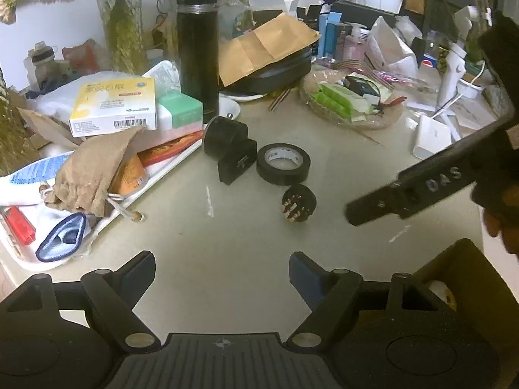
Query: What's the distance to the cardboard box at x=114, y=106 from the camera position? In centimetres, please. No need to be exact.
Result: approx. 32 cm
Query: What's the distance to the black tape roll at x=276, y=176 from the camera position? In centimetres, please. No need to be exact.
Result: approx. 35 cm
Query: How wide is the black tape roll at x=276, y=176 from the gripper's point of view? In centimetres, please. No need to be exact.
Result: approx. 7 cm
